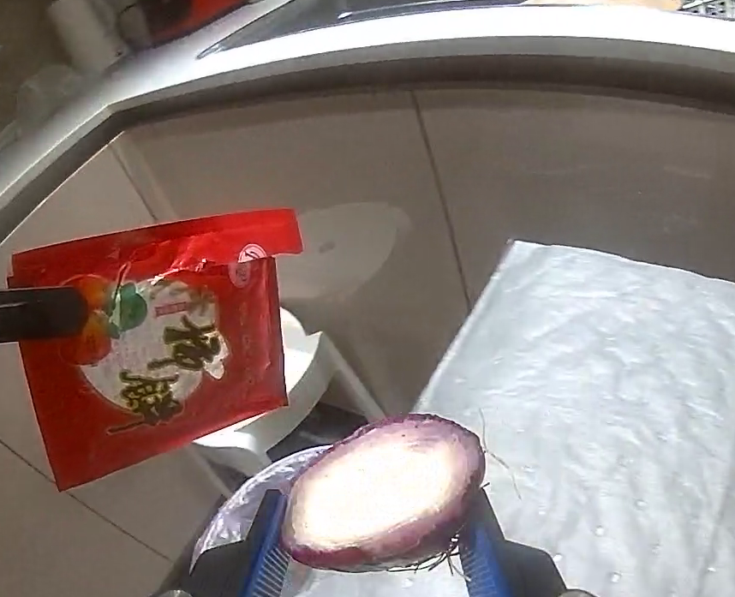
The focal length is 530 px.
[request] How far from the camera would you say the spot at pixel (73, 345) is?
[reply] Approx. 7.0 in
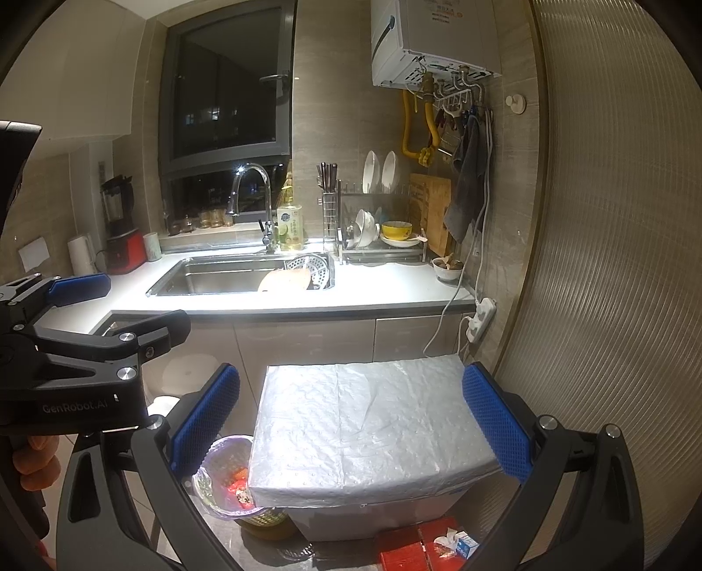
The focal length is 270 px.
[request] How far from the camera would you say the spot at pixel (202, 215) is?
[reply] Approx. 50.6 in
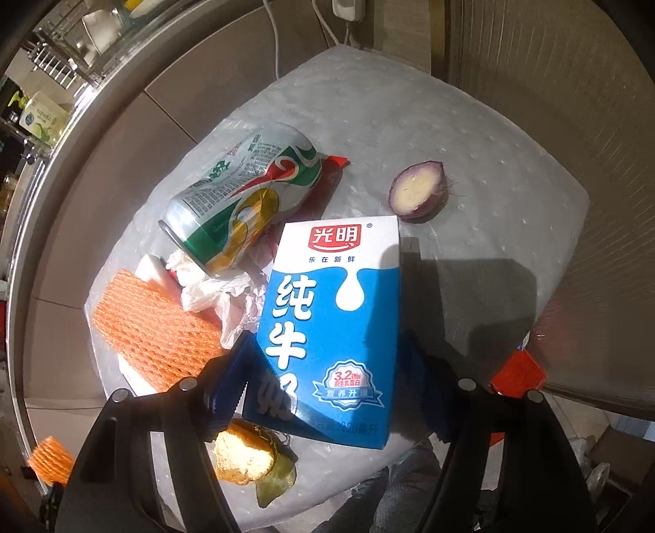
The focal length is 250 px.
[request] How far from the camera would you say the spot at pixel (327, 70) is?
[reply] Approx. 9.7 in
